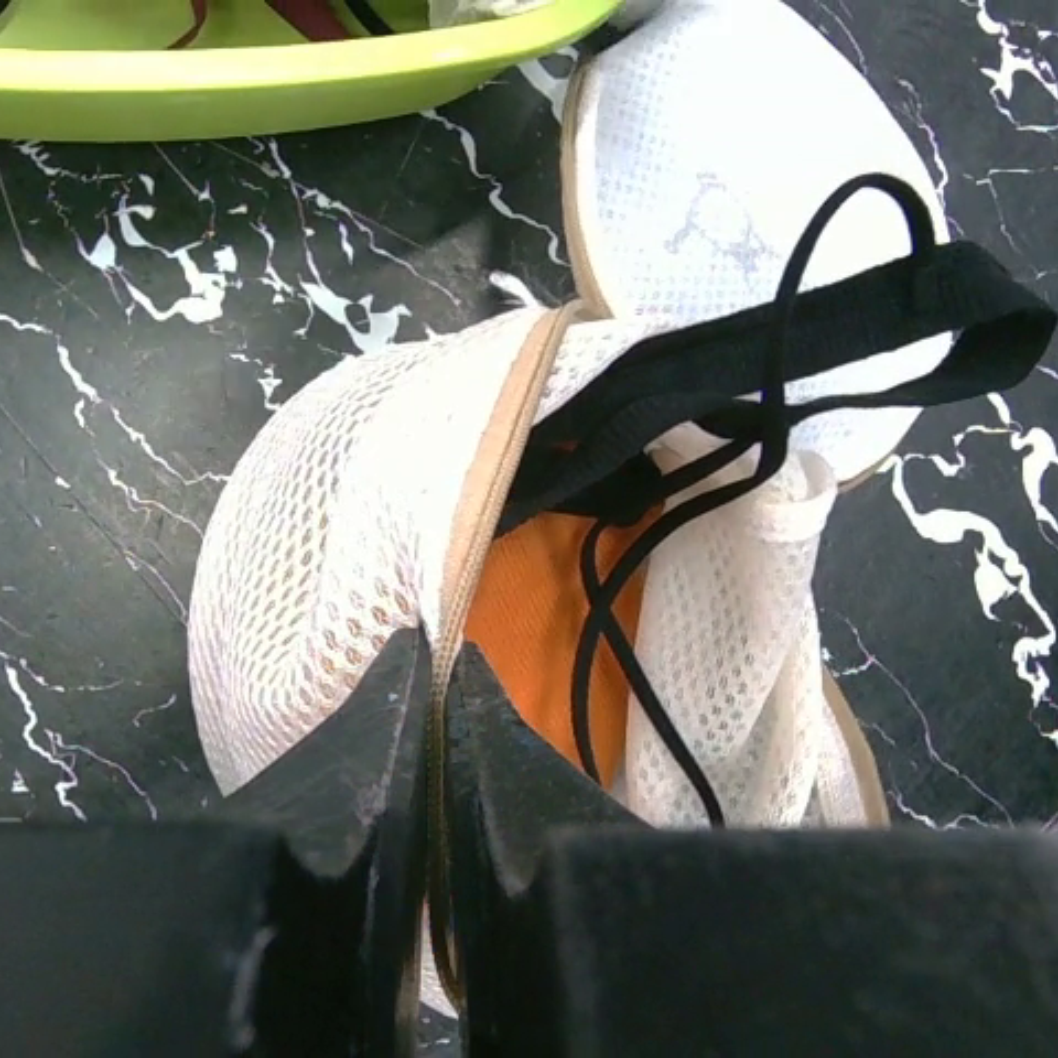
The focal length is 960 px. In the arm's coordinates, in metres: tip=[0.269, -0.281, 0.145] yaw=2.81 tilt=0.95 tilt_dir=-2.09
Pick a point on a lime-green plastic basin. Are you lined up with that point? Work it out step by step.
Lime-green plastic basin: pixel (67, 76)
Going straight down, the gripper lands at: (334, 626)
Gap right in the image ≈ -0.065 m
Gap up in the image ≈ 0.114 m
Image right, in the arm's axes = (cos(yaw), sin(yaw)) = (cos(2.81), sin(2.81)) = (-0.946, 0.326)
Image up, in the arm's axes = (-sin(yaw), cos(yaw)) = (-0.326, -0.946)
Move = gap right × image right + gap up × image up = -0.065 × (-0.946, 0.326) + 0.114 × (-0.326, -0.946) = (0.024, -0.129) m
New position = tip + move = (0.269, -0.281) + (0.024, -0.129) = (0.293, -0.410) m
Distance to move = √(0.024² + (-0.129)²) = 0.131 m
Lined up (within 0.02 m)? 0.131 ≥ 0.02, so no
